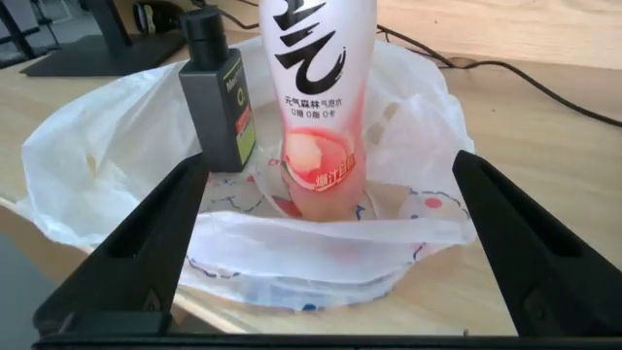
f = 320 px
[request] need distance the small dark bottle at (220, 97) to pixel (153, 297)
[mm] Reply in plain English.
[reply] About 196 millimeters, straight-line.
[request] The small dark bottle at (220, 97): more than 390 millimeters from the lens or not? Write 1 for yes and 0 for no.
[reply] 0
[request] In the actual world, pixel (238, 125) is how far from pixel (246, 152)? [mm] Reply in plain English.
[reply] I'd say 29 millimeters.
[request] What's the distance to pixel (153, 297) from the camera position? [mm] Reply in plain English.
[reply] About 77 millimeters.
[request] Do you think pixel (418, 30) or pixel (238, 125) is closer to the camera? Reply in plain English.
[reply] Should be pixel (238, 125).
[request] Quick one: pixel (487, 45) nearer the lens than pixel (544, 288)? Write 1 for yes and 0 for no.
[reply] 0
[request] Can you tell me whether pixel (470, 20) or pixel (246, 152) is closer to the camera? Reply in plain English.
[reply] Looks like pixel (246, 152).
